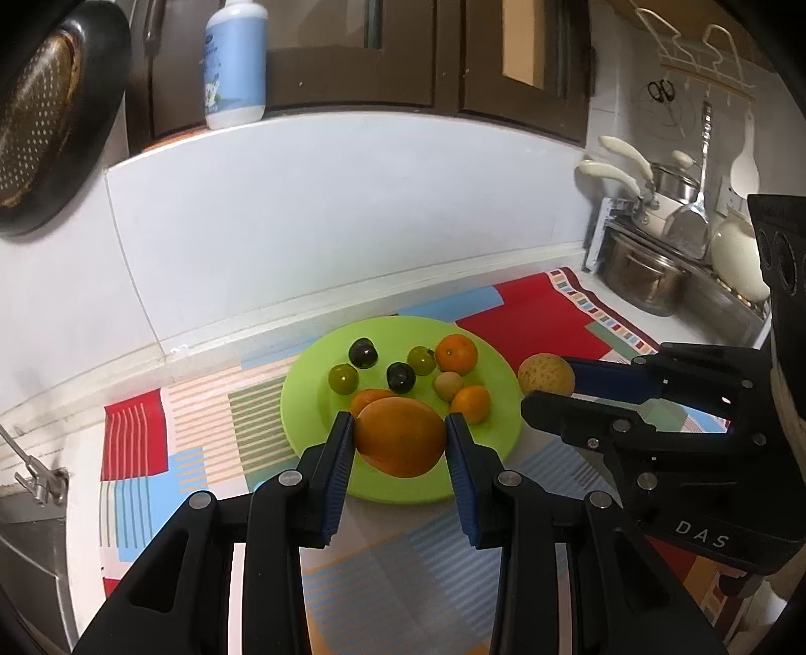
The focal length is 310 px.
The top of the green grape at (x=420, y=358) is 1.1 in above the counter.
